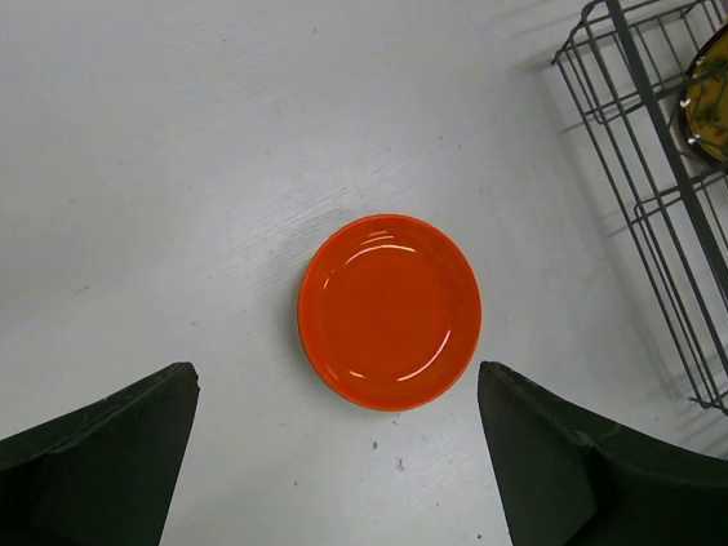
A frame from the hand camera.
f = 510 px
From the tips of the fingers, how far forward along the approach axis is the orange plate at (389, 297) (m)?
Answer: 0.185 m
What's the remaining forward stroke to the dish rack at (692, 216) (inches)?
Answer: 8.7 in
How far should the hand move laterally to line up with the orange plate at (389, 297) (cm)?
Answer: right 3.5 cm
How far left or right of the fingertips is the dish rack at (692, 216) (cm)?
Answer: right 26.7 cm
